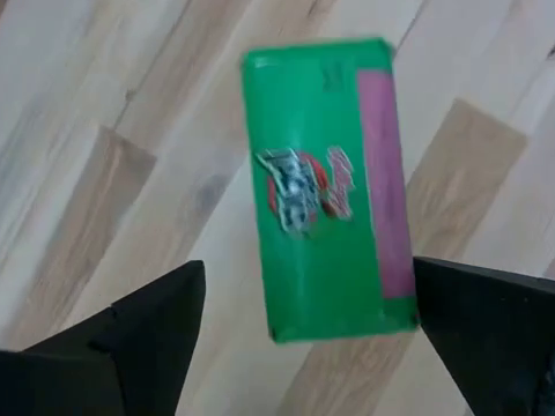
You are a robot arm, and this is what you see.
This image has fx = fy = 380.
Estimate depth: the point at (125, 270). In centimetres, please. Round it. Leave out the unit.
22
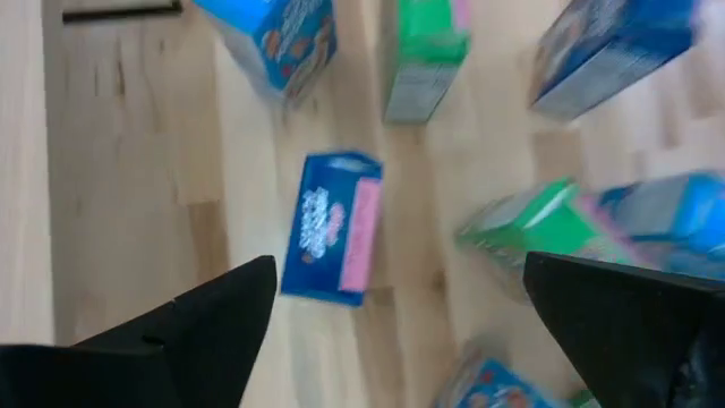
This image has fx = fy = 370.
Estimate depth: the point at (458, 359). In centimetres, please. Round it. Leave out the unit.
30
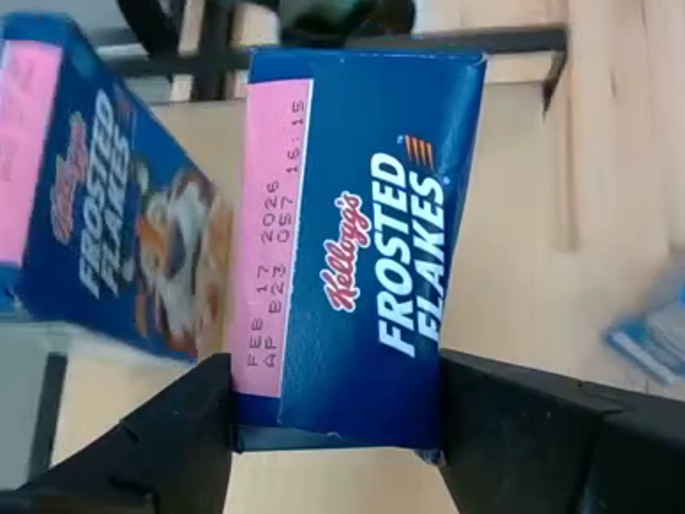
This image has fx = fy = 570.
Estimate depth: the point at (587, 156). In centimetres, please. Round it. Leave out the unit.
39
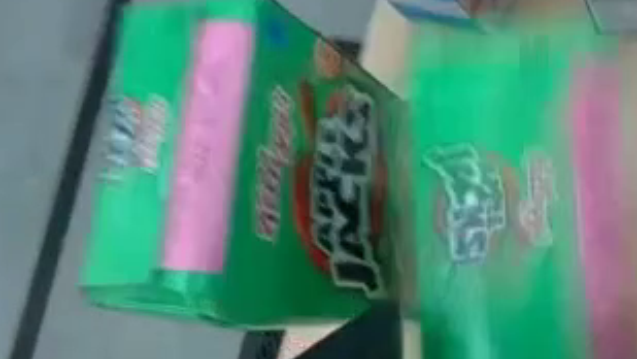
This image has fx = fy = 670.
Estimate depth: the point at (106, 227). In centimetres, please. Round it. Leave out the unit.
16
